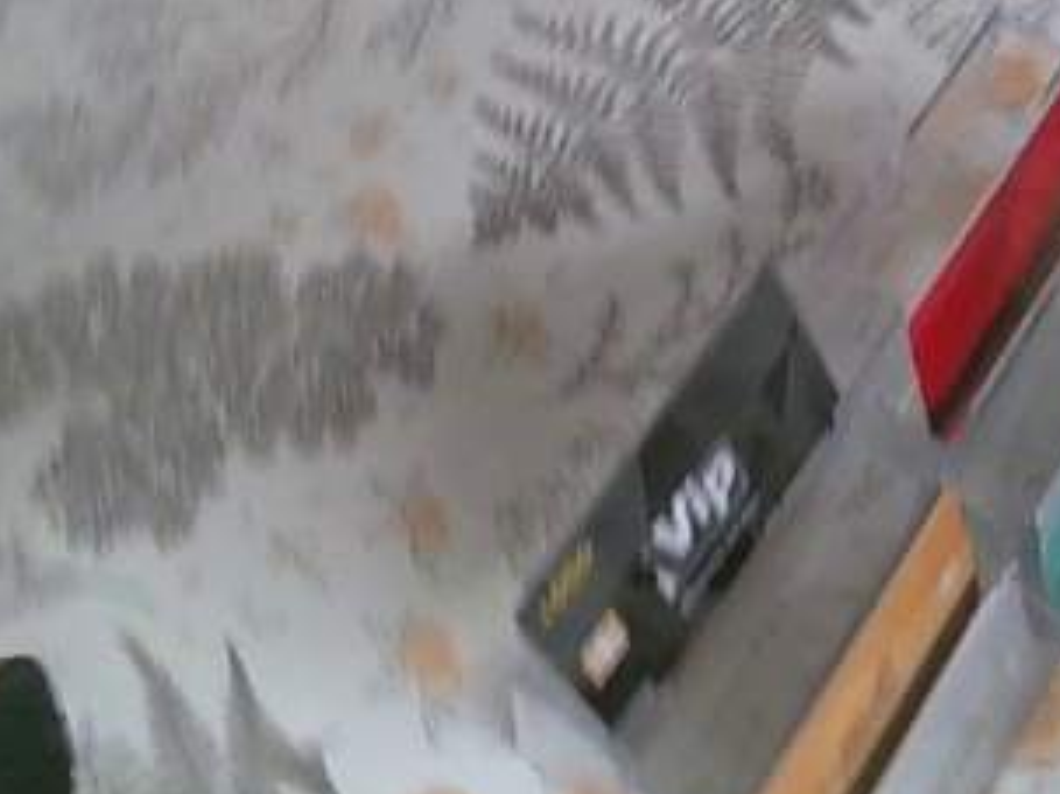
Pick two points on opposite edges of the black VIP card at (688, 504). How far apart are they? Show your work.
True size: about 8.8 cm
Opposite edges: (569, 675), (807, 334)
Size in the image = sqrt((807 - 569)^2 + (675 - 334)^2) = 416 px
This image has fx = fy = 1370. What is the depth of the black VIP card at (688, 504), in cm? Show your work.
Depth = focal length * true size / size in the image = 1370 * 8.8 / 416 = 29.0 cm
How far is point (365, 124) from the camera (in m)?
0.430
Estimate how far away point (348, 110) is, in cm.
43.2
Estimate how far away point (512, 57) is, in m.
0.445
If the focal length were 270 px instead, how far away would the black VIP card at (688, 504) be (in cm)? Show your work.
Depth = focal length * true size / size in the image = 270 * 8.8 / 416 = 5.7 cm
